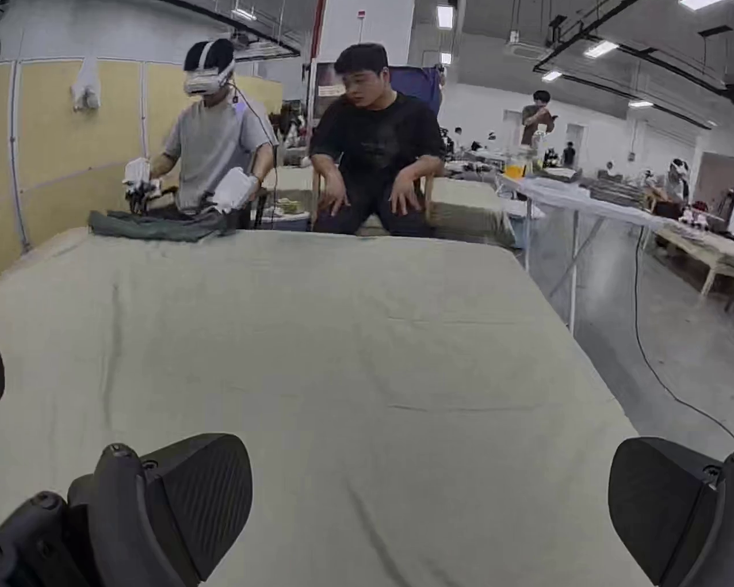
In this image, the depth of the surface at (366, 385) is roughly 0.453 meters.
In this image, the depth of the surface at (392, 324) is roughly 0.597 meters.
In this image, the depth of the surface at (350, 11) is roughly 3.009 meters.
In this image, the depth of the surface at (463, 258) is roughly 0.895 meters.
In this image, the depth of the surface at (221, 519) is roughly 0.079 meters.
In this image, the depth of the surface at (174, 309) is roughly 0.613 meters.
